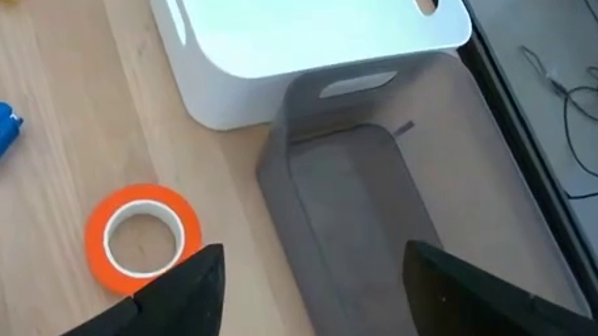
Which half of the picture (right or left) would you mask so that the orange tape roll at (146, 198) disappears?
left
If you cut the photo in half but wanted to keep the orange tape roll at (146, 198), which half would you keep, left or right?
left
